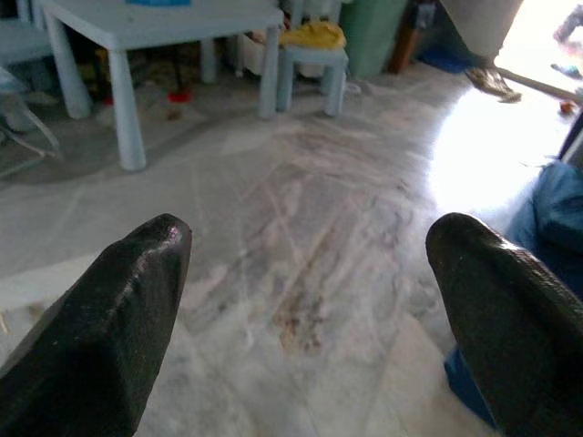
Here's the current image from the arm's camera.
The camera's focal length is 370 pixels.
**How far is pixel 255,319 from me, looking through this camera, in inches? Roughly is fine. Answer in JSON.**
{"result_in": 36}

**Need depth of pixel 202,351 from the camera. (Unit: inches) Roughly is fine. Answer in JSON.**
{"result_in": 33}

**Is pixel 398,396 or pixel 134,157 the nearer one? Answer in JSON.**
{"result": "pixel 398,396"}

**am i right that pixel 352,272 is further from camera than pixel 255,382
Answer in JSON.**
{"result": true}

